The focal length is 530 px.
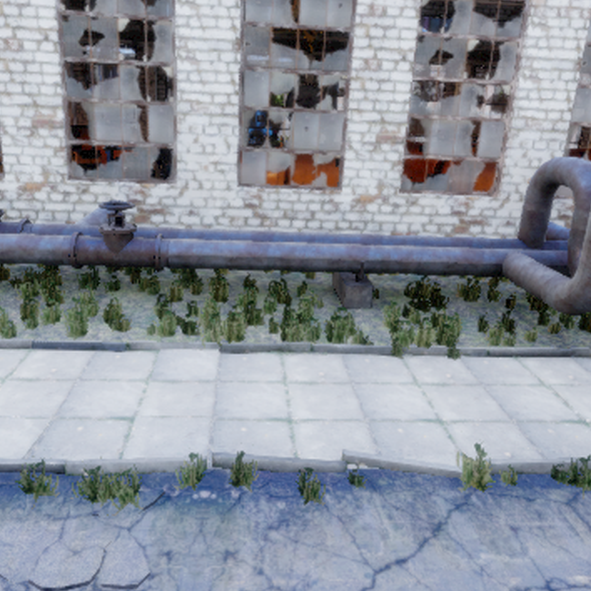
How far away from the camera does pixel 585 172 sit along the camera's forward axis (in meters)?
10.1

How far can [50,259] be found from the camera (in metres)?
10.2

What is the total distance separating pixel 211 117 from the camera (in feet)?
45.1

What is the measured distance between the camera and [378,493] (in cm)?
579

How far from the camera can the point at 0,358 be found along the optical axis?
321 inches

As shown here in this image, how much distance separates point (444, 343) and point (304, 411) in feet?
10.9

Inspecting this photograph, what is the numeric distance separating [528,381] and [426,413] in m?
2.14

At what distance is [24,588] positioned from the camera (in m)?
4.42

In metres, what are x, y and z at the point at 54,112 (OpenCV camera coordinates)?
(-6.20, -4.71, 13.38)

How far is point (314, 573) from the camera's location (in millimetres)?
4756

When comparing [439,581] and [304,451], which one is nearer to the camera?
[439,581]

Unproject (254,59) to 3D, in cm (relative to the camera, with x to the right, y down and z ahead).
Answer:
(-364, -2078, 4598)

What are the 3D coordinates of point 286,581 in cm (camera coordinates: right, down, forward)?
(-9, 243, 466)

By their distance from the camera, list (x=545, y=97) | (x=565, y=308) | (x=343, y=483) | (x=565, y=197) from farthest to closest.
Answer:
(x=565, y=197), (x=545, y=97), (x=565, y=308), (x=343, y=483)

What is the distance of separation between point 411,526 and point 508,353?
479 centimetres

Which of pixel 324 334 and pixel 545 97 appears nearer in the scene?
pixel 324 334

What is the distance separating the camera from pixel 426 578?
15.7 feet

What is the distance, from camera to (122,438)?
6425mm

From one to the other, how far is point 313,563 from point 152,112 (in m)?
29.2

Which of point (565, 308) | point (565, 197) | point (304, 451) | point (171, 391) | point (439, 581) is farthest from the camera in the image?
point (565, 197)

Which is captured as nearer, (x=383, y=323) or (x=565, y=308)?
(x=565, y=308)

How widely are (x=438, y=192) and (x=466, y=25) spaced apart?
66.5 ft

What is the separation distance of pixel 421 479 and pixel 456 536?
2.72 feet
